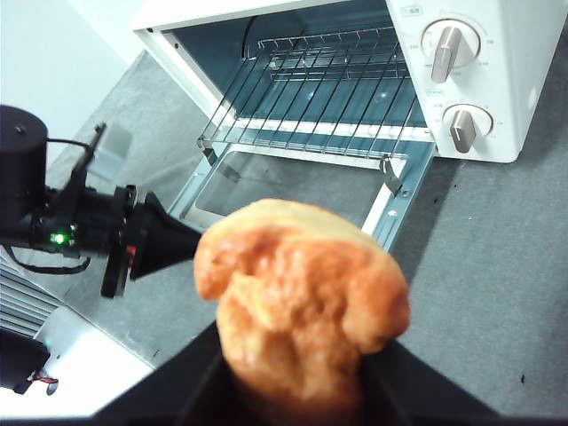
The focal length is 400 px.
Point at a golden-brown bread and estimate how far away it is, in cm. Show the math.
Position in the image: (298, 311)
Edges: (221, 347), (403, 274)
Apparent span = √((403 − 221)² + (347 − 274)²) = 196 px
Real span ≈ 4.1 cm
Distance = focal length × real span ÷ apparent span = 400 × 4.1 ÷ 196 = 8.4 cm
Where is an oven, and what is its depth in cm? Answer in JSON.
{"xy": [497, 80], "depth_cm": 26.9}
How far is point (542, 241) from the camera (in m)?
0.32
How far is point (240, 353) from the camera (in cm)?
7.8
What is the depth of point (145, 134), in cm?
71.1
